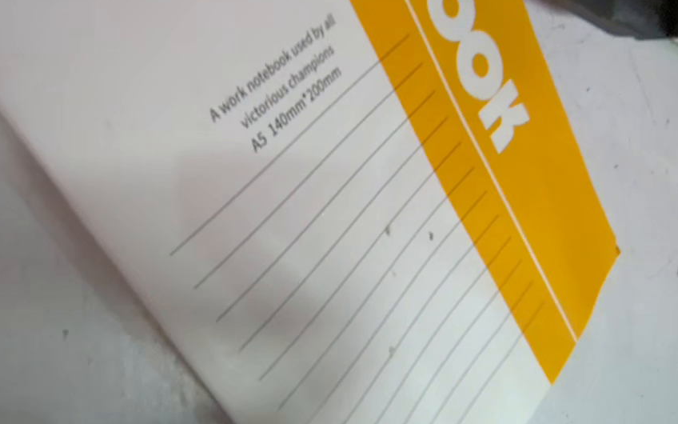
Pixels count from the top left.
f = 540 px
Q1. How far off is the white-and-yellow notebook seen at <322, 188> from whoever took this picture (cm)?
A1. Roughly 12.9 centimetres.

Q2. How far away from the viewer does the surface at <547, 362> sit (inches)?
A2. Around 7.2 inches.

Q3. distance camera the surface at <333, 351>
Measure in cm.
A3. Looks like 13.3 centimetres.

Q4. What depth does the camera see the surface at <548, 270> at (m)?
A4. 0.181 metres or so.

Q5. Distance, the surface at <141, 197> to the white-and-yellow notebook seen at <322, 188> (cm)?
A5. approx 4.3 centimetres

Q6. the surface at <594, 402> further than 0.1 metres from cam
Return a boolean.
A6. True

